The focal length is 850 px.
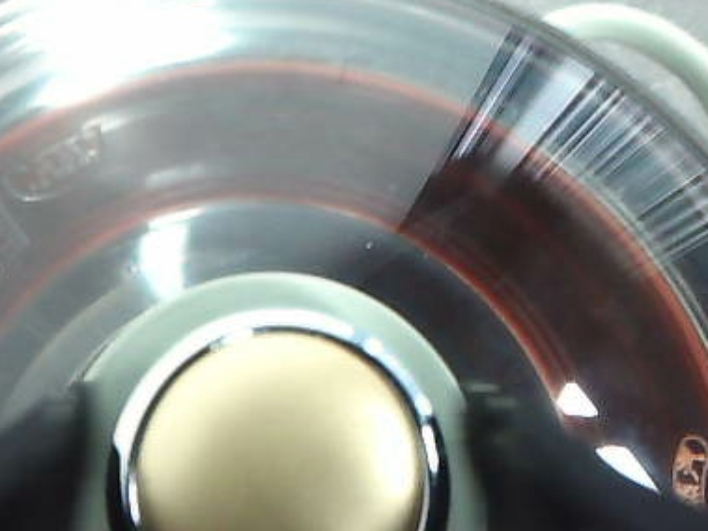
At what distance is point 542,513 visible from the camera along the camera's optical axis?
107mm

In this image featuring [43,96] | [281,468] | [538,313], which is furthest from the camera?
[538,313]

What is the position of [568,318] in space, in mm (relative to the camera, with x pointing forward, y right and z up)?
(219, 53, -13)

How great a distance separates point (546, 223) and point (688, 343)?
41mm

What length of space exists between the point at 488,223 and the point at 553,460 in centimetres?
11.9

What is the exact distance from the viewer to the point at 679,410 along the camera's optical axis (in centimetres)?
20.4

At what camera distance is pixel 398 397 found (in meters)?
0.125

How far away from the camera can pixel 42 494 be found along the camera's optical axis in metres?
0.107

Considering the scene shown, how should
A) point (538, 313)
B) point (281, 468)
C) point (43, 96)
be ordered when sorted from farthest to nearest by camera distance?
point (538, 313) > point (43, 96) > point (281, 468)

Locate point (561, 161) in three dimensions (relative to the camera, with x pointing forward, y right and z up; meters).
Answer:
(0.208, 0.049, 0.025)

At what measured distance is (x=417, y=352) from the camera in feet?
0.442

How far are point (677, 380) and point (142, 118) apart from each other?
13.9cm

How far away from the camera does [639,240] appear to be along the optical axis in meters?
0.205

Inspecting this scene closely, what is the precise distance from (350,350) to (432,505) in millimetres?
24

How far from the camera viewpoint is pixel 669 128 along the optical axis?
204 millimetres

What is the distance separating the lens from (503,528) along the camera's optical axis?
0.120 meters

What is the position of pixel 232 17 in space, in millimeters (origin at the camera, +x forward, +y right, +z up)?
(198, -29, 59)

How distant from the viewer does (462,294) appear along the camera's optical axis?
0.746ft

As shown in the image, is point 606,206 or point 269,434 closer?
point 269,434

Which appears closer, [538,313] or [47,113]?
[47,113]

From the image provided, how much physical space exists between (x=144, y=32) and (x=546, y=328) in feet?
0.408

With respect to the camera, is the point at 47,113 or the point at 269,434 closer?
the point at 269,434
